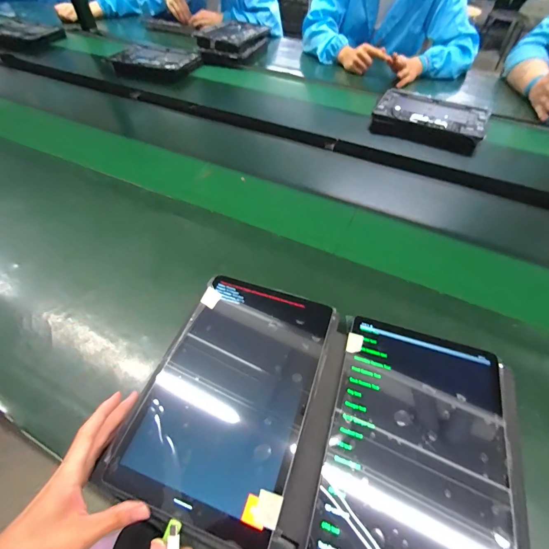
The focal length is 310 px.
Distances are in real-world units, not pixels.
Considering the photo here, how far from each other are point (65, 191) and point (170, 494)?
60.0cm

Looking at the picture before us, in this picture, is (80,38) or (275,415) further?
(80,38)

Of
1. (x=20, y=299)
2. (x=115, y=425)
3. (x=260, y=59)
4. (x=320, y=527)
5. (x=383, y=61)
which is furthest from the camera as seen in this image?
(x=260, y=59)

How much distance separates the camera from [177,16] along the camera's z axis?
1176 mm

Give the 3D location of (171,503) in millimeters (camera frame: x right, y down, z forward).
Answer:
(-93, 206, 276)

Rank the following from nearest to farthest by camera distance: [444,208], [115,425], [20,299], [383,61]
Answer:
[115,425] → [20,299] → [444,208] → [383,61]

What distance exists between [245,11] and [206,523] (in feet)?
4.997

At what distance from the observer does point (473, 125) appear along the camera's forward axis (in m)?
0.710

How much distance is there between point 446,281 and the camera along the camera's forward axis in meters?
0.514

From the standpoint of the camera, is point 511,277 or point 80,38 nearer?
point 511,277

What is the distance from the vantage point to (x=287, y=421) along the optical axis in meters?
0.315

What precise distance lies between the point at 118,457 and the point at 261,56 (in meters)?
1.245

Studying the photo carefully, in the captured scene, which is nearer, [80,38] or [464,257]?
[464,257]

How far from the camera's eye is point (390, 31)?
41.56 inches

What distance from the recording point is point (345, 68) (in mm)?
975

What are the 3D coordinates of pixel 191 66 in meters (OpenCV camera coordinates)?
(-0.263, -0.657, 0.968)

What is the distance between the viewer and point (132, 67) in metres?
0.934

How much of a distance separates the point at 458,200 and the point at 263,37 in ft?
2.919

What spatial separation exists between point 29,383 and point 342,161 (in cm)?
68.5

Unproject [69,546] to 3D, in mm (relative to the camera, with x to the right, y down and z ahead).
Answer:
(-166, 220, 247)

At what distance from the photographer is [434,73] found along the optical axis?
0.941 m

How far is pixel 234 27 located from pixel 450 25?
27.71 inches

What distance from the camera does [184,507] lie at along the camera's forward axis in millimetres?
274
